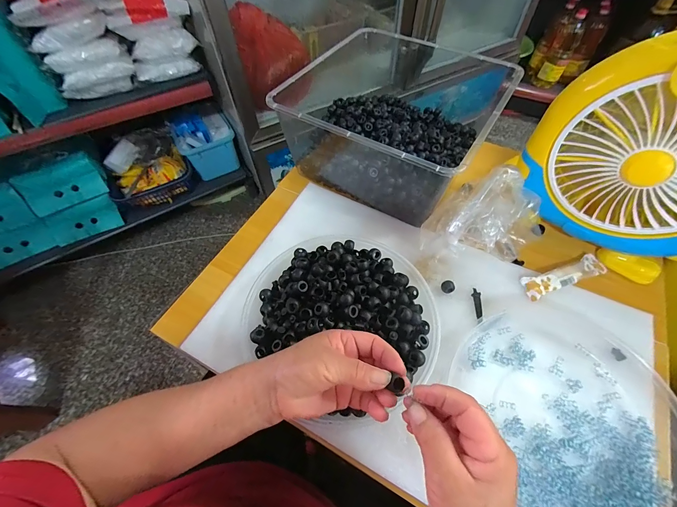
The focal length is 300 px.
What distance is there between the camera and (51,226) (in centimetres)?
103.5

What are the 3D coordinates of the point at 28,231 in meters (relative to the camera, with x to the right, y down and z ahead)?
(-1.087, -0.078, 1.045)

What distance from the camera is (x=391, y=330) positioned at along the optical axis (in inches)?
13.66

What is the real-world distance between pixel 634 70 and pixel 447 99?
3.699 ft

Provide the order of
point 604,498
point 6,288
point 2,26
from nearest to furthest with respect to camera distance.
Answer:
1. point 604,498
2. point 2,26
3. point 6,288

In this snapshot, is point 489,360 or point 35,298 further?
point 35,298

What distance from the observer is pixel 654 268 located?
1.361 feet

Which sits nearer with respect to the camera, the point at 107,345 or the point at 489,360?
the point at 489,360

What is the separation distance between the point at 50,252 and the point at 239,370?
4.100ft

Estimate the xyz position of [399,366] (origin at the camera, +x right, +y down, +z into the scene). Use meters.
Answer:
(0.051, 0.094, 0.247)

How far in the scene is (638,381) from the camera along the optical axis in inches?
13.53

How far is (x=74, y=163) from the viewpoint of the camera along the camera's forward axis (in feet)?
3.21

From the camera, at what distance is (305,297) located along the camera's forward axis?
362 mm

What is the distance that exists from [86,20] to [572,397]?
4.550ft

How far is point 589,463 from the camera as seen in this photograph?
30.4 cm

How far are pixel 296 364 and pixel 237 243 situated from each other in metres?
0.29

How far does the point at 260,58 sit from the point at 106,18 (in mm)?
430

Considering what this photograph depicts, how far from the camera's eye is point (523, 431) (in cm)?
31.9

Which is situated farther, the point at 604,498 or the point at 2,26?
the point at 2,26

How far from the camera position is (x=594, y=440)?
1.030 ft

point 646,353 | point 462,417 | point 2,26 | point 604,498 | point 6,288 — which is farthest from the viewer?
point 6,288

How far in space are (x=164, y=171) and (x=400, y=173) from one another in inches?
36.99

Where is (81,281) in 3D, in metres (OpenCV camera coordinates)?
(-0.968, 0.105, 1.124)
